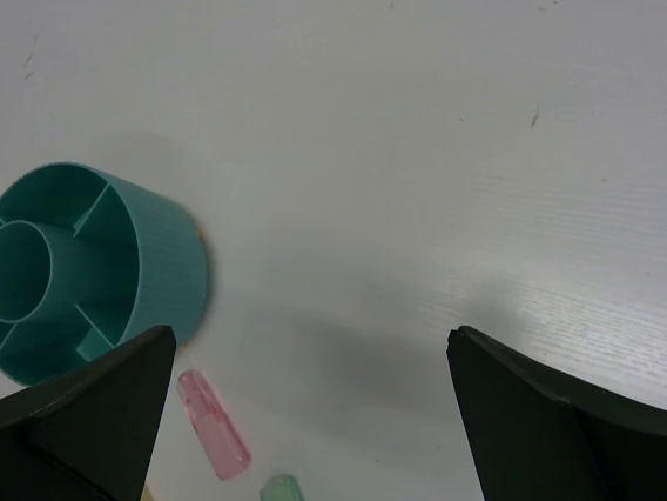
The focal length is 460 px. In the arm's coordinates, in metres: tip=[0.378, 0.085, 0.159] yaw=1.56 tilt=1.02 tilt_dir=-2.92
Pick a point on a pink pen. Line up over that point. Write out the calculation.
Pink pen: pixel (228, 453)
Where the gripper would land: (403, 330)
Offset right in the picture ≈ -0.128 m
Offset up in the picture ≈ -0.087 m
Picture right, in the arm's axes = (cos(yaw), sin(yaw)) = (cos(1.56), sin(1.56)) = (0.011, 1.000)
Picture up, in the arm's axes = (-sin(yaw), cos(yaw)) = (-1.000, 0.011)
Move = offset right × picture right + offset up × picture up = -0.128 × (0.011, 1.000) + (-0.087) × (-1.000, 0.011) = (0.086, -0.129) m
New position = tip + move = (0.378, 0.085) + (0.086, -0.129) = (0.464, -0.044) m
Distance to move = √(0.086² + (-0.129)²) = 0.155 m
Lined up already (within 0.02 m)? 0.155 ≥ 0.02, so no
